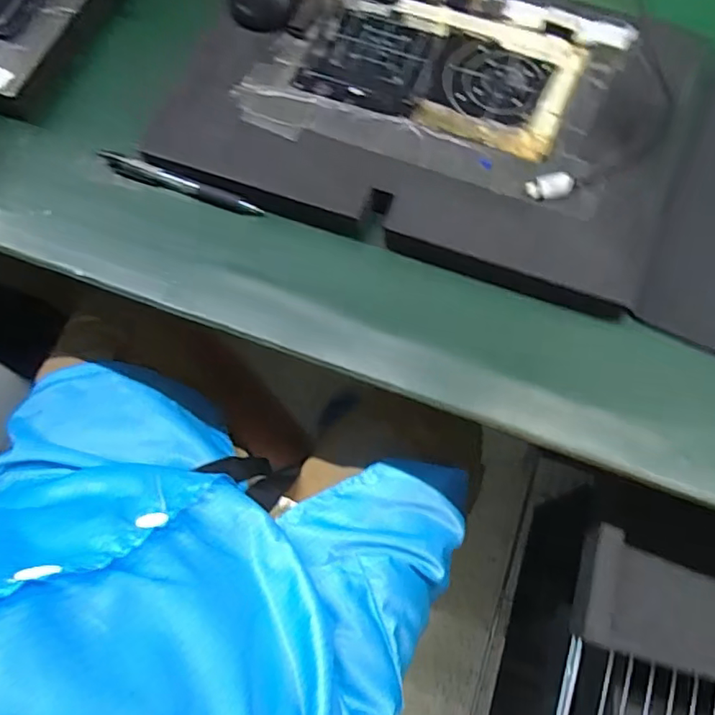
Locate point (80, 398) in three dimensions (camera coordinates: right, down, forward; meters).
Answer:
(-0.276, 0.044, 0.564)

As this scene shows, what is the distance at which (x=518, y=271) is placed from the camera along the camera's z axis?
1.256 feet

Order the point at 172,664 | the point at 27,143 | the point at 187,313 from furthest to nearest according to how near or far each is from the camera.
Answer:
the point at 27,143 > the point at 187,313 > the point at 172,664

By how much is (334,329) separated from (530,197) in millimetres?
170

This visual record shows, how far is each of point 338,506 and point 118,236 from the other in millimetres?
282

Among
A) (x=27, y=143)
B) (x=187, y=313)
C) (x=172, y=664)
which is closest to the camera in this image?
(x=172, y=664)

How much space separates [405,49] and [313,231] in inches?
6.59

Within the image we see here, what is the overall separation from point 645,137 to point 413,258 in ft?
0.641

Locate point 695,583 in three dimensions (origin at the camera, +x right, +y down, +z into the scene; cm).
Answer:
(27.7, 18.5, 41.5)

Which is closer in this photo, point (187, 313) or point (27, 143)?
point (187, 313)

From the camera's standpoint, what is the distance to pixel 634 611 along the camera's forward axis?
15.89 inches

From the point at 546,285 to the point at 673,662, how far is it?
0.986ft

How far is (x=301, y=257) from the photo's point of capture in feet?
1.389

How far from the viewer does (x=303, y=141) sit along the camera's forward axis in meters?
0.434

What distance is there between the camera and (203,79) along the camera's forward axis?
1.512ft

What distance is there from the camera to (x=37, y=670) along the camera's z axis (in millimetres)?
226

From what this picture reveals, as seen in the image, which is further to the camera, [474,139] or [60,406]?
[60,406]

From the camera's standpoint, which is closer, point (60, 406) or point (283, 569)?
point (283, 569)

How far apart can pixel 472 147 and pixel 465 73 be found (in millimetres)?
71

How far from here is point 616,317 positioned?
38.2 centimetres

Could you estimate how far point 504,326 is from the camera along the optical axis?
389mm

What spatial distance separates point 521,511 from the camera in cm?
91.5

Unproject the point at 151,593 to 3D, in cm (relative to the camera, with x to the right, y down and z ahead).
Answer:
(-11.6, 13.4, 30.7)
